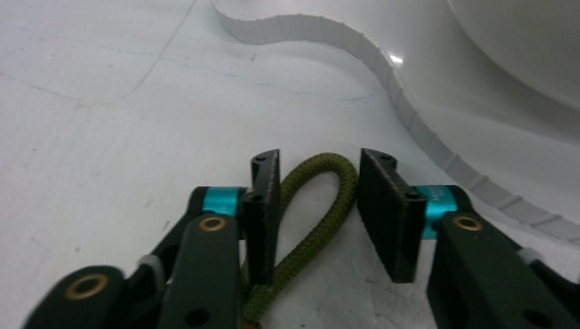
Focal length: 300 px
Length of the straight line joining the spot at pixel (x=427, y=108) and the spot at pixel (x=472, y=195)? In mm, please. Just the number. Answer: 34
I want to know how far the spot at pixel (x=268, y=114) is from the spot at pixel (x=201, y=47). In mm, please. Just the number. Answer: 60
Which is further into the scene, the spot at pixel (x=17, y=33) or the spot at pixel (x=100, y=276)? Answer: spot at pixel (x=17, y=33)
How far is the spot at pixel (x=268, y=114) from me, looking through this camera? In mm, please. Just the number. Answer: 133
In this image, which is closer: the spot at pixel (x=108, y=26) or the spot at pixel (x=201, y=47)? Answer: spot at pixel (x=201, y=47)
The spot at pixel (x=472, y=195) — depth? In mm, please. Just the number. Answer: 103
